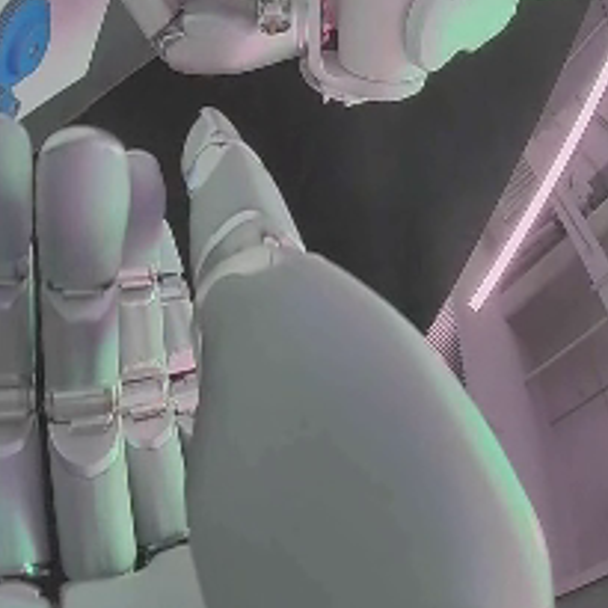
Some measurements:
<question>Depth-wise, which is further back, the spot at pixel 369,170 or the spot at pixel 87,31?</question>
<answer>spot at pixel 369,170</answer>
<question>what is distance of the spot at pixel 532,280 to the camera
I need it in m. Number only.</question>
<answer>2.8</answer>
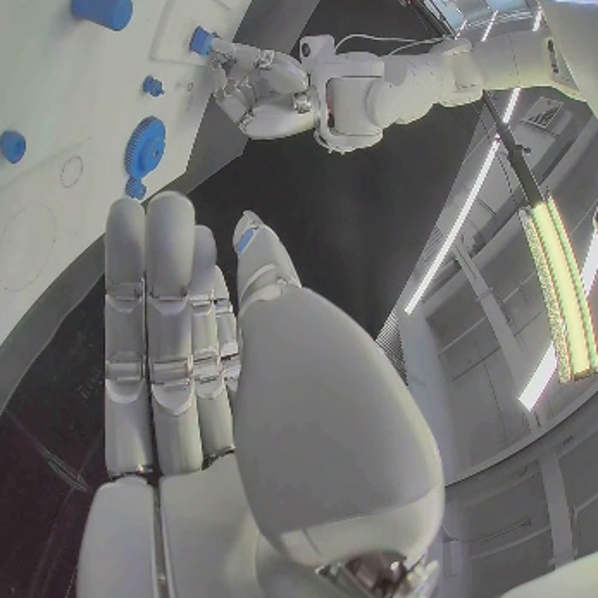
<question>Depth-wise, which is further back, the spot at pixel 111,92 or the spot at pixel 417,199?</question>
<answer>spot at pixel 417,199</answer>
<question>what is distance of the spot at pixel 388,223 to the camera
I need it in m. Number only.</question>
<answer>1.2</answer>
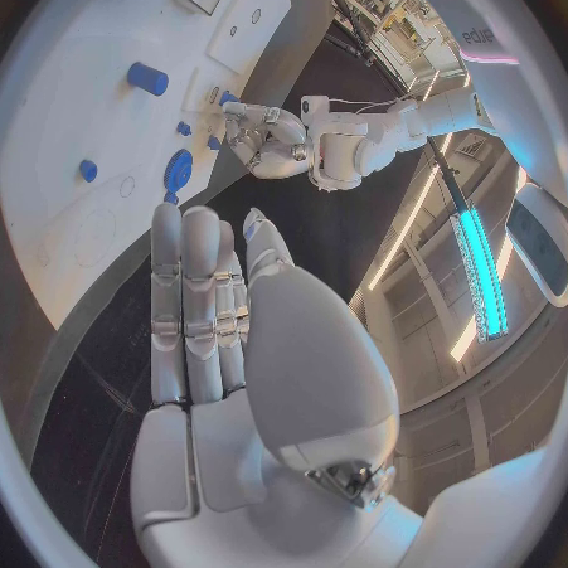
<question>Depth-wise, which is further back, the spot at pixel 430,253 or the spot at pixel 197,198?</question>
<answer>spot at pixel 430,253</answer>
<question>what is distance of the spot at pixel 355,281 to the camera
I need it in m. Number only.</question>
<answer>1.4</answer>
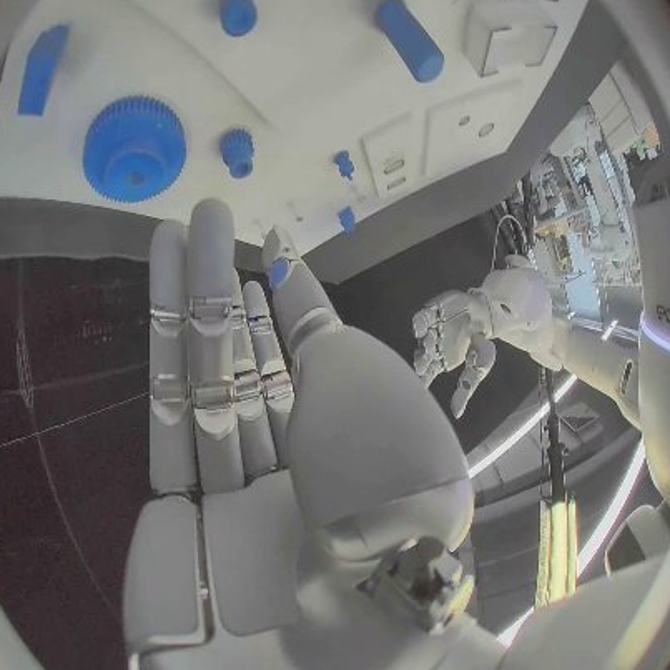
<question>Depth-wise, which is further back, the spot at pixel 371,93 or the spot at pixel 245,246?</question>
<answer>spot at pixel 245,246</answer>
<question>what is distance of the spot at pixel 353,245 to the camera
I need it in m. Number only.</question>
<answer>0.5</answer>
